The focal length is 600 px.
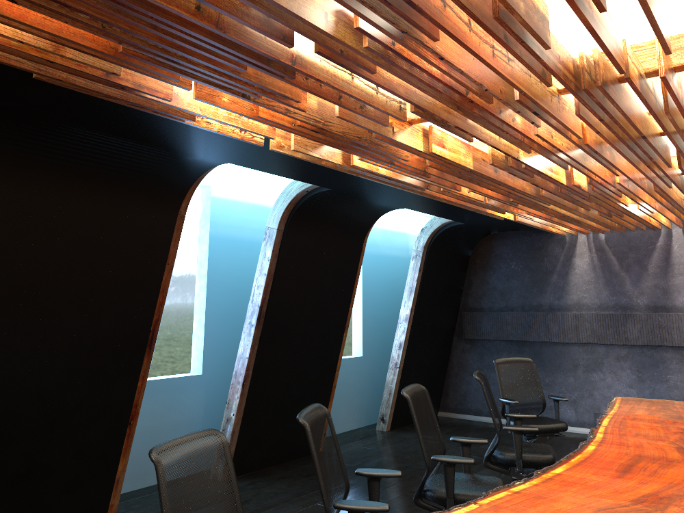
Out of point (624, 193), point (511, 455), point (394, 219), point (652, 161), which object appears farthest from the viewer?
point (394, 219)

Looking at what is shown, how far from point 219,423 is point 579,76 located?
19.2 feet

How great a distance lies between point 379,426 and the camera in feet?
31.3

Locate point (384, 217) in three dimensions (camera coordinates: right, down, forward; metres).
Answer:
(0.75, -0.70, 10.65)

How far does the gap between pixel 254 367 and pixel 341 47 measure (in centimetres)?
484

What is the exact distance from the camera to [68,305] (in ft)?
16.0

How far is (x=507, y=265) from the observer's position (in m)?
10.2

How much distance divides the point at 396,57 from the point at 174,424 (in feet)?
17.9

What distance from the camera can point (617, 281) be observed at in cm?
916

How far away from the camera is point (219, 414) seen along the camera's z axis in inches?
293

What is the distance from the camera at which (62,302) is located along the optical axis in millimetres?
4829

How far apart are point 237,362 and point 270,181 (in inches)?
104

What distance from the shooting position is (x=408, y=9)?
7.22 feet

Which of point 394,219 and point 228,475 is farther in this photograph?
point 394,219

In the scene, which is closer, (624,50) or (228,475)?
(624,50)

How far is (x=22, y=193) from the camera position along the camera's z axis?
4353 mm

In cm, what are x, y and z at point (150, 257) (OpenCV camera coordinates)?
(-169, 1, 537)

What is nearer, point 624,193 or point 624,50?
point 624,50

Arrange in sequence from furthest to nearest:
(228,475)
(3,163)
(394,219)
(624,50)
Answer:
(394,219)
(3,163)
(228,475)
(624,50)

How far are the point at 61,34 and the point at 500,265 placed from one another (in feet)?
28.9

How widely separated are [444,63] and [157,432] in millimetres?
5429

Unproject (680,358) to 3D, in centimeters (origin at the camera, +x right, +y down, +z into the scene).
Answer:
(471, 139, 865)

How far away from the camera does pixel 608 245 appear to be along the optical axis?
925 cm
